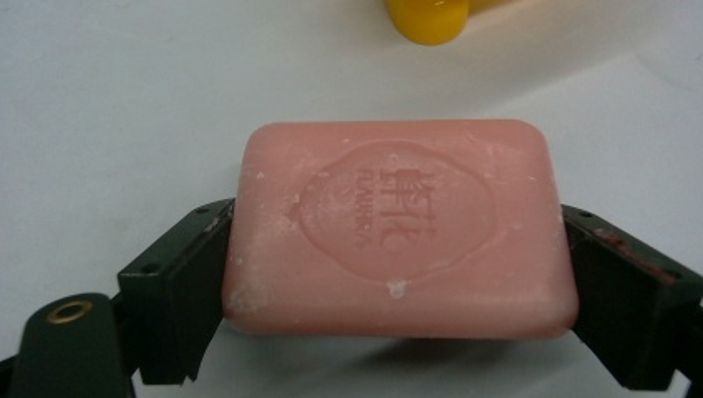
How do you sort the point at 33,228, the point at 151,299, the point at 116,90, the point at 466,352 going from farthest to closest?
the point at 116,90 → the point at 33,228 → the point at 466,352 → the point at 151,299

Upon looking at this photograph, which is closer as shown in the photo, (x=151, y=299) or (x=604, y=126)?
(x=151, y=299)

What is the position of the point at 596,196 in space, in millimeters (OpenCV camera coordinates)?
(75, -1, 108)

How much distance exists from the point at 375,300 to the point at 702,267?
0.095 m

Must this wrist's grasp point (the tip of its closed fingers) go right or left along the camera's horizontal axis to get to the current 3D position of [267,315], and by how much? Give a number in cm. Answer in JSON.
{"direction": "left", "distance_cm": 2.7}

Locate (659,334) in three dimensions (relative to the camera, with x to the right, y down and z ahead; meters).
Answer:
(0.053, 0.023, 0.061)

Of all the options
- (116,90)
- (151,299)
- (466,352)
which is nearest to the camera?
(151,299)

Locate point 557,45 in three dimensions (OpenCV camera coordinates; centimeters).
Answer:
(7.7, -5.7, 13.2)

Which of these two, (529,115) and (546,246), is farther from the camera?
(529,115)

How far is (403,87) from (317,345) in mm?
90

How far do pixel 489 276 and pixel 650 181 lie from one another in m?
0.078

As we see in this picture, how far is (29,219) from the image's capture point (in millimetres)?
115

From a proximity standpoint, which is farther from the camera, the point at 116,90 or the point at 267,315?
the point at 116,90

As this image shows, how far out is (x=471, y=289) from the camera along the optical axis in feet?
0.228

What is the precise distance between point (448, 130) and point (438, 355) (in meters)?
0.058

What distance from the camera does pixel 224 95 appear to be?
0.131m

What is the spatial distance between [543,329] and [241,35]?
0.466 ft

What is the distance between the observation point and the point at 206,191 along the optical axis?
0.116m

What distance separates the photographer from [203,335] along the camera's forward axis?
2.84 inches

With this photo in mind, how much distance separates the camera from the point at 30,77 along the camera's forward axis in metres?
0.140

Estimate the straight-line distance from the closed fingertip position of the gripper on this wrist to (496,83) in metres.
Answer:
0.064

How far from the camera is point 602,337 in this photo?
0.070 m

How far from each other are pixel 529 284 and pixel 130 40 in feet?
0.548

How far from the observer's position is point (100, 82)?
0.137 meters

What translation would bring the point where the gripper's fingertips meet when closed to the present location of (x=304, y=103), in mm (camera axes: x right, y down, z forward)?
(-27, -40, 15)

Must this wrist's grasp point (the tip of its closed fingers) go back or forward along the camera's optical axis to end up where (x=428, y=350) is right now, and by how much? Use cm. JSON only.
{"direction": "back", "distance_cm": 1.9}

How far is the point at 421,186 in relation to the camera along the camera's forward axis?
0.078 m
